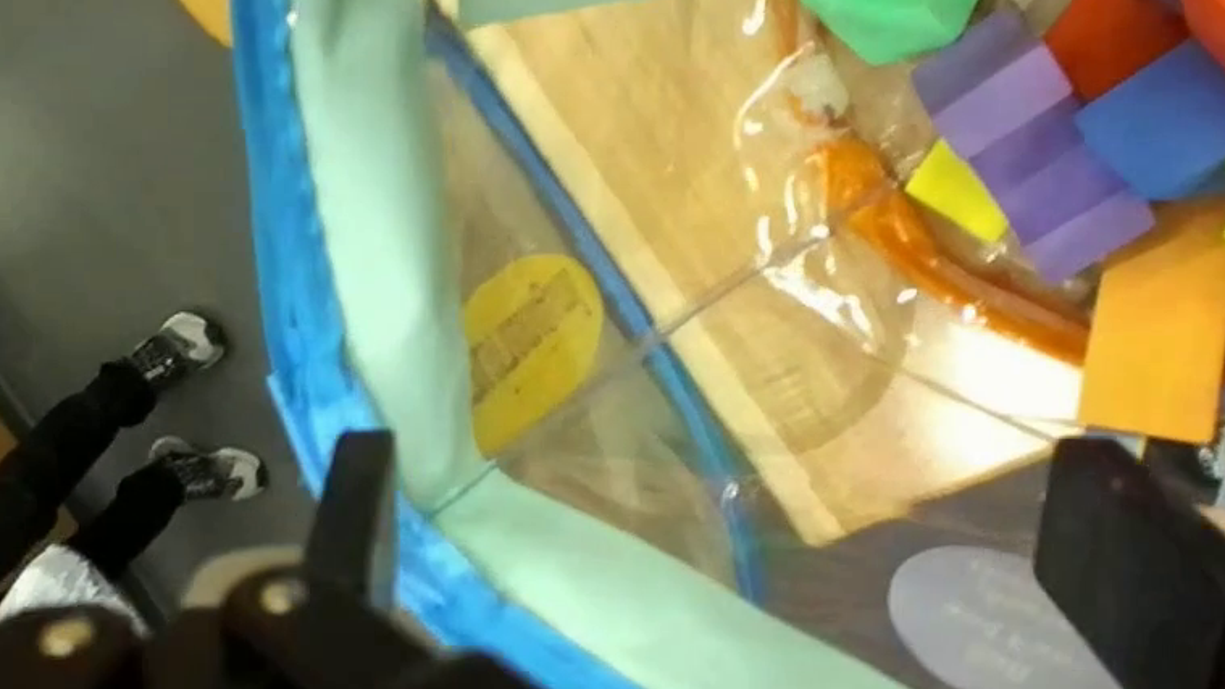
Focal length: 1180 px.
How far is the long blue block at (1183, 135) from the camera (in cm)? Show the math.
Physical span ≈ 3.6 cm
Opposite edges: (1127, 79), (1216, 168)
Span in the image = sqrt((1216 - 1127)^2 + (168 - 79)^2) = 126 px
Depth = focal length * physical span / span in the image = 1180 * 3.6 / 126 = 33.7 cm
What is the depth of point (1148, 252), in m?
0.379
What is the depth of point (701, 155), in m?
0.477
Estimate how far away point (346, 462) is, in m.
0.143
